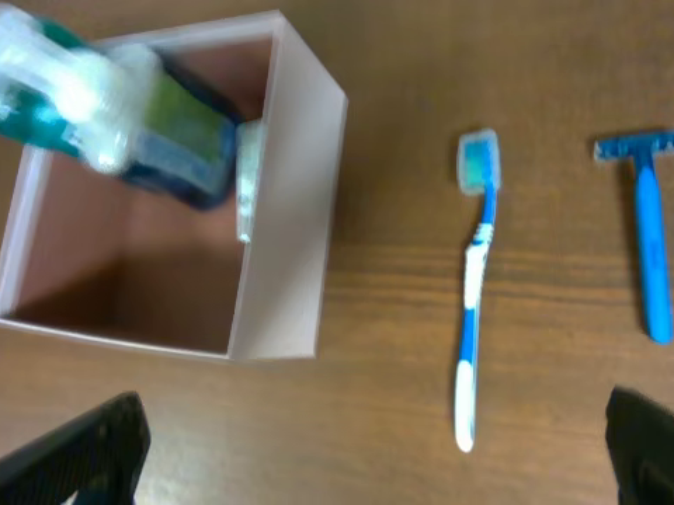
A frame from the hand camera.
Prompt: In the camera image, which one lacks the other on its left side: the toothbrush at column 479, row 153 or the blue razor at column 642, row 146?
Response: the toothbrush

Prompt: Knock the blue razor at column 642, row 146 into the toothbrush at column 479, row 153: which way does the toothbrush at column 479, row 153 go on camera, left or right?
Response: left

